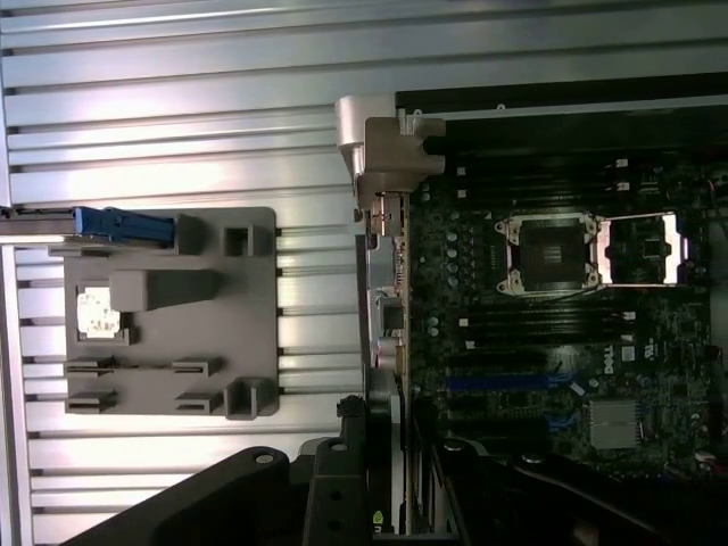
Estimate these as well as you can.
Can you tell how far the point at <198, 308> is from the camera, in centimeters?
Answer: approx. 45.0 cm
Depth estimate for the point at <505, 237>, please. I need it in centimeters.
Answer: approx. 41.5 cm
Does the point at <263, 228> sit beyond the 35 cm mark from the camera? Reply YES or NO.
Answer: YES
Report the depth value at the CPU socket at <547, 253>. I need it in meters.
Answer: approx. 0.414 m
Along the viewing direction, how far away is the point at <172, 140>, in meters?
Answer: approx. 0.454 m
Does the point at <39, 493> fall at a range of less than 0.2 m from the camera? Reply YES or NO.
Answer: NO
